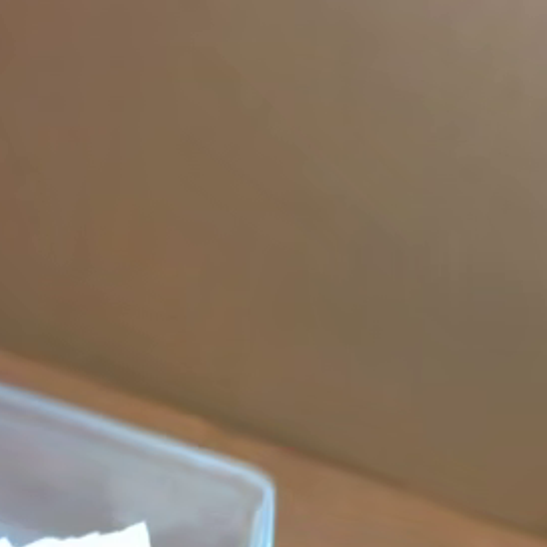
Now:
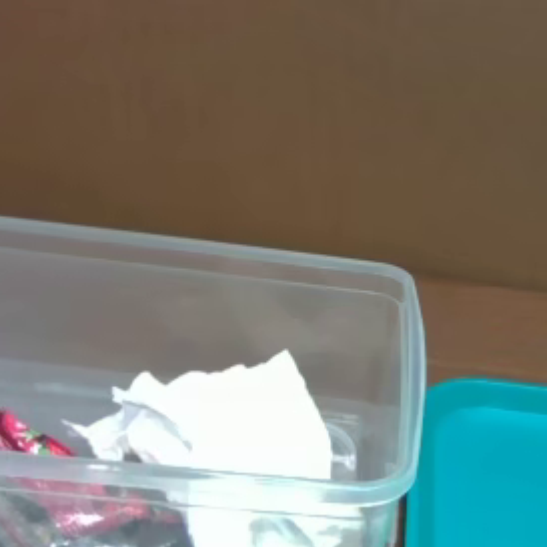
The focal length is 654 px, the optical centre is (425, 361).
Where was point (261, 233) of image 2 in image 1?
[145, 375]
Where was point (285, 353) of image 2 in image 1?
[141, 525]
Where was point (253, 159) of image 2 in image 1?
[157, 310]
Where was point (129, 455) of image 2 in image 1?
out of view
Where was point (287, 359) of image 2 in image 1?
[142, 531]
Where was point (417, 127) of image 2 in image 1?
[314, 322]
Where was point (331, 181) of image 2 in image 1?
[225, 347]
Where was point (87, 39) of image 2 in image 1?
[31, 170]
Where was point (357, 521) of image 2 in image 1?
out of view
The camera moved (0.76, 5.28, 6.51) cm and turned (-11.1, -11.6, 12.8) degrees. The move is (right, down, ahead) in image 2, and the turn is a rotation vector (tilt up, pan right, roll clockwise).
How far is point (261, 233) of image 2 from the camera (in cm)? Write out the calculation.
In image 1: (145, 375)
Lens distortion: small
Without the rotation = (145, 375) rotated by (11.1, 11.6, -12.8) degrees = (285, 295)
Shift in y = 295 - 233 = 62 px
Pixels from centre = 295 - 361 = -66 px
Depth = (focal length * move down - pixels from centre * move ahead) / shift = (654 * 5.28 - (-66) * 6.51) / 62 = (3453.12 - (-429.66)) / 62 = 3882.78 / 62 = 62.6 cm
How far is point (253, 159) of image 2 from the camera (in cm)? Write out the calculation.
In image 1: (157, 310)
Lens distortion: small
Without the rotation = (157, 310) rotated by (11.1, 11.6, -12.8) degrees = (278, 232)
Shift in y = 232 - 159 = 73 px
Pixels from centre = 232 - 361 = -129 px
Depth = (focal length * move down - pixels from centre * move ahead) / shift = (654 * 5.28 - (-129) * 6.51) / 73 = (3453.12 - (-839.79)) / 73 = 4292.91 / 73 = 58.8 cm
